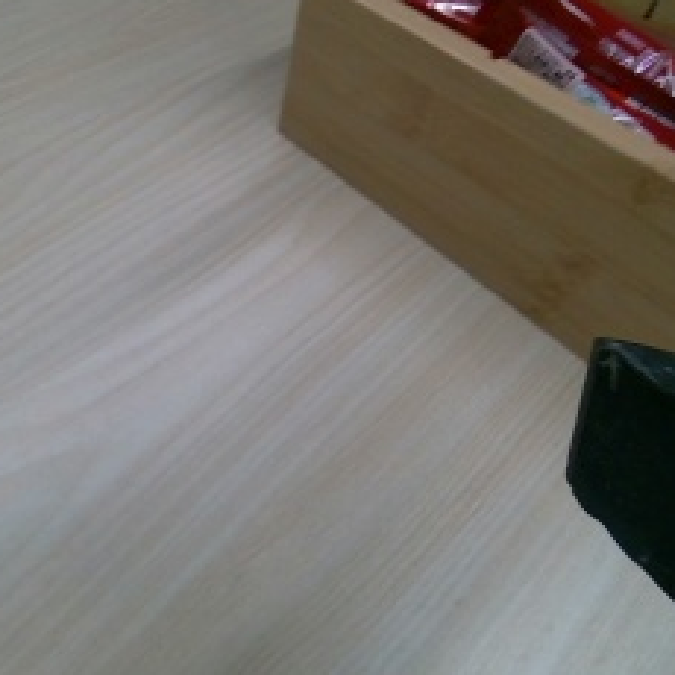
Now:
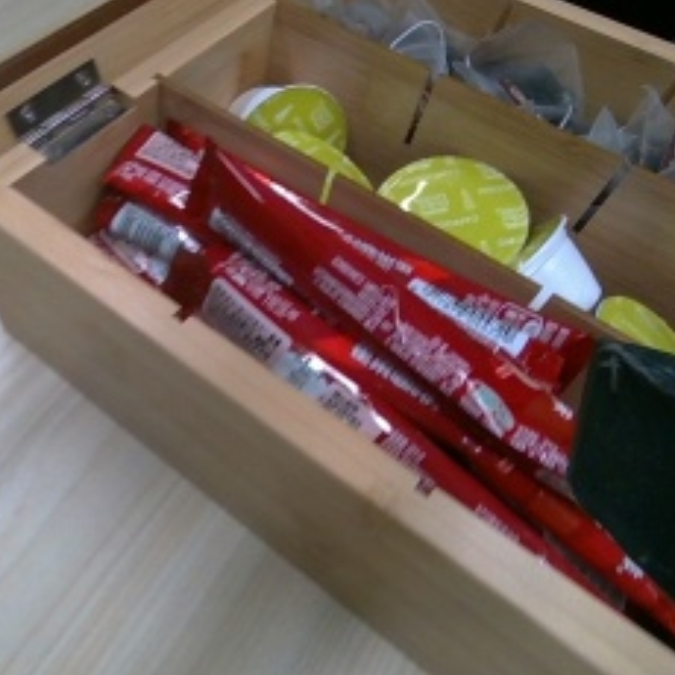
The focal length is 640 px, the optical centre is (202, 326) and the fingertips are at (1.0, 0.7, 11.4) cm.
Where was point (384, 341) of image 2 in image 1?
[658, 87]
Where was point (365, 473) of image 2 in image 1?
[649, 152]
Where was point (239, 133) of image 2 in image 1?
out of view
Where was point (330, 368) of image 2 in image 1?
[611, 102]
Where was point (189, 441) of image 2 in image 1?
[458, 188]
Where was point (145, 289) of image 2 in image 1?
[463, 38]
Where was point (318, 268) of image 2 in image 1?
[604, 39]
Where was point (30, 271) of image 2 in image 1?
[356, 36]
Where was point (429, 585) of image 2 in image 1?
out of view
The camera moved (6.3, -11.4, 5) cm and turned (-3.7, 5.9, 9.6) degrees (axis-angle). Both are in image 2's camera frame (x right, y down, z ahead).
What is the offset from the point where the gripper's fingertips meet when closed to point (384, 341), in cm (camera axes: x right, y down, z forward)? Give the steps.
In image 1: (658, 87)
Lens distortion: small
Without the rotation = (658, 87) rotated by (3.7, -5.9, -9.6) degrees = (530, -10)
Parallax in y = -10 - 341 = -351 px
Pixels from centre = -10 - 326 = -336 px
Depth = (focal length * move down - pixels from centre * move ahead) / parallax = (640 * (-11.4) - (-336) * 5) / (-351) = (-7296 - (-1680)) / (-351) = -5616 / (-351) = 16.0 cm
Right of the camera = (x - centre x) * depth / focal length = (384 - 202) * 16.0 / 640 = 4.5 cm
Down from the camera = (y - centre y) * depth / focal length = (341 - 326) * 16.0 / 640 = 0.4 cm
From the fingertips = (right, down, depth) - fingertips = (4.5, 0.4, 16.0) - (1.0, 0.7, 11.4) = (3.5, -0.3, 4.6) cm
If I closed now, would that point be between the fingertips? no
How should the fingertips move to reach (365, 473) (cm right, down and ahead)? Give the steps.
In image 1: (649, 152)
Lens distortion: small
Without the rotation = (649, 152) rotated by (3.7, -5.9, -9.6) degrees = (530, 54)
Parallax in y = 54 - 473 = -419 px
Pixels from centre = 54 - 326 = -272 px
Depth = (focal length * move down - pixels from centre * move ahead) / parallax = (640 * (-11.4) - (-272) * 5) / (-419) = (-7296 - (-1360)) / (-419) = -5936 / (-419) = 14.2 cm
Right of the camera = (x - centre x) * depth / focal length = (365 - 202) * 14.2 / 640 = 3.6 cm
Down from the camera = (y - centre y) * depth / focal length = (473 - 326) * 14.2 / 640 = 3.3 cm
From the fingertips = (right, down, depth) - fingertips = (3.6, 3.3, 14.2) - (1.0, 0.7, 11.4) = (2.6, 2.6, 2.8) cm
If I closed now, would that point be between the fingertips? no
